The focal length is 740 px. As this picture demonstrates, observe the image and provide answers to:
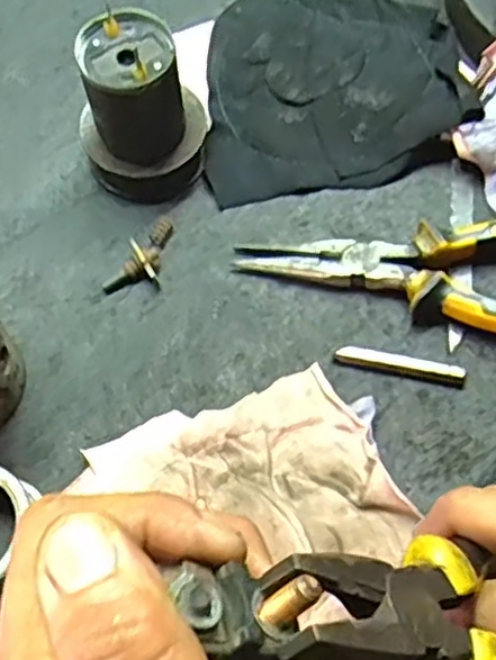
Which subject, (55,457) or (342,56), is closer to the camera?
(55,457)

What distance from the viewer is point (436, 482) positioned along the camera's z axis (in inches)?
13.61

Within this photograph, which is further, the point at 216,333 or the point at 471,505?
the point at 216,333

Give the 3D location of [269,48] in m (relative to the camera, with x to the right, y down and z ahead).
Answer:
(0.014, -0.174, 0.493)

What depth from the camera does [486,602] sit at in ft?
0.716

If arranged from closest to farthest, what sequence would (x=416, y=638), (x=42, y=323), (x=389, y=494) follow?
(x=416, y=638)
(x=389, y=494)
(x=42, y=323)

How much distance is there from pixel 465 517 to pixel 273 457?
0.136 m

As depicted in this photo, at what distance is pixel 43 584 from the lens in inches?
6.03

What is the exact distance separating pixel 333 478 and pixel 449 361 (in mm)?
86

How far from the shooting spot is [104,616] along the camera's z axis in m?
0.143

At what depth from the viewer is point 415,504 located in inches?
13.43

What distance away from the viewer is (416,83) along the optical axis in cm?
45.3

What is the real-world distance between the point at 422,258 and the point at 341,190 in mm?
72

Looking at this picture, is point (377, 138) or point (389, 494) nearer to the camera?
point (389, 494)

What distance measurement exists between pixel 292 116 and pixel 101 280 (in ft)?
0.495

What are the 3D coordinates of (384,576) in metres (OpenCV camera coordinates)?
(0.037, 0.067, 0.194)

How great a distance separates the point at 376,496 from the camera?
1.099 feet

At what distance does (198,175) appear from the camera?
0.456 metres

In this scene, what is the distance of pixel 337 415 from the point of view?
1.196ft

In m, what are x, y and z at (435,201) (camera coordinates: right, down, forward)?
(0.107, -0.071, 0.430)

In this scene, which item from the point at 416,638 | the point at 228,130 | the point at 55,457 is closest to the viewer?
the point at 416,638

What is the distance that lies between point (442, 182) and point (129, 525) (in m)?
0.328

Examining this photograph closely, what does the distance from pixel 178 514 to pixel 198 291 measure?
0.252 m
